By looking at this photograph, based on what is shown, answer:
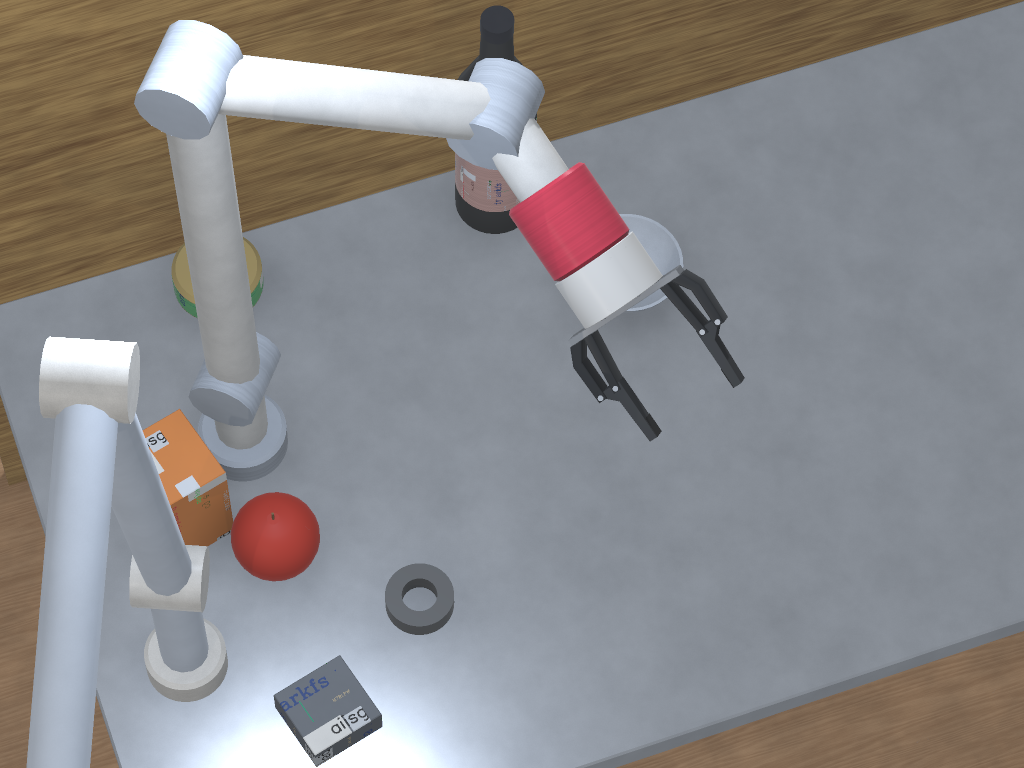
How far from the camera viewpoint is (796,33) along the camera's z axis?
342.5 centimetres

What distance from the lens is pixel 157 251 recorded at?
10.987 feet

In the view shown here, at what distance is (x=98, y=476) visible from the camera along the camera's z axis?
2068 millimetres

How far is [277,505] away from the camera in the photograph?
2.742m

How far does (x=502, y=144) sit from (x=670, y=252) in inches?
19.79

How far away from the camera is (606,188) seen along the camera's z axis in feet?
9.807

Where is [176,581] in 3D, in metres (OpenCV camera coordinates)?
(-0.274, 0.161, 2.525)

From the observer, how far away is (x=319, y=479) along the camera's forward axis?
2835 millimetres

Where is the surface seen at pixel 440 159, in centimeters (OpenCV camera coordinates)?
(-7.8, -24.6, 339.0)

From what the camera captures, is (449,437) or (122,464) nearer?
(122,464)

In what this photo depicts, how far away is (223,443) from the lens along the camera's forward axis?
2.812 meters

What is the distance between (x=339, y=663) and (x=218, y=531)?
176 mm

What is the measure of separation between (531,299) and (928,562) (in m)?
0.451

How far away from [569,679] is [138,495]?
59.2cm

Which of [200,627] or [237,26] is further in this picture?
[237,26]

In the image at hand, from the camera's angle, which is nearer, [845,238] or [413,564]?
[413,564]

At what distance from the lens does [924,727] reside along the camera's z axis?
11.638ft
